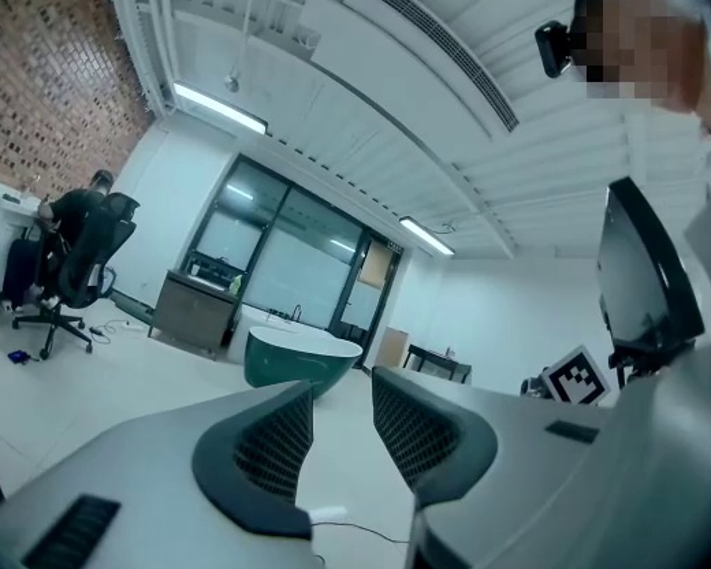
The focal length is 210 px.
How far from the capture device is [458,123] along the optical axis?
1193 mm

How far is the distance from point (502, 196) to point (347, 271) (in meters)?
2.639

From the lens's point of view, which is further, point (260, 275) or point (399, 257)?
point (399, 257)

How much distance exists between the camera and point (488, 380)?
108.04 inches

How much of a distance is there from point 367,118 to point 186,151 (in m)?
2.369

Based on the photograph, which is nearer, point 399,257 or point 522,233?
point 522,233

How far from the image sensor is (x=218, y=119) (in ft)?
6.484

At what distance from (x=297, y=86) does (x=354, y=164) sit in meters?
1.253

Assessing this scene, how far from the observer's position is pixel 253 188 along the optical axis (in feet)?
9.058

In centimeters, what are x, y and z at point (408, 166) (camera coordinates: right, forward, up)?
(64.9, 223.7, 141.8)

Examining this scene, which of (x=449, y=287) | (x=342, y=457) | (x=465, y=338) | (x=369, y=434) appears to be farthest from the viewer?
(x=449, y=287)

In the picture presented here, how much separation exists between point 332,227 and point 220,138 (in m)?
2.231

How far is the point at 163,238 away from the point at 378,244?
349.4cm

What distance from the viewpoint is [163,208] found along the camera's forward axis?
74.17 inches

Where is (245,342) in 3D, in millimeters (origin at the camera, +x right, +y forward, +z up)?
(-1253, 2153, -683)

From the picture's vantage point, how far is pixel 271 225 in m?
2.890

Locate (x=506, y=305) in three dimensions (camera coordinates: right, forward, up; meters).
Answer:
(2.399, 2.907, -0.358)

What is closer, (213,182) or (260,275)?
(213,182)

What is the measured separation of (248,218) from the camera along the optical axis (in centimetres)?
272.9

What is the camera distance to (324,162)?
2709 mm

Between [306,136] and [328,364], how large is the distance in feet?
8.956

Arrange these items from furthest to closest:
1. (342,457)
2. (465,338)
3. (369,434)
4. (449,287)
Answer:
(449,287) → (465,338) → (369,434) → (342,457)

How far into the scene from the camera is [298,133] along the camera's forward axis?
2216 mm
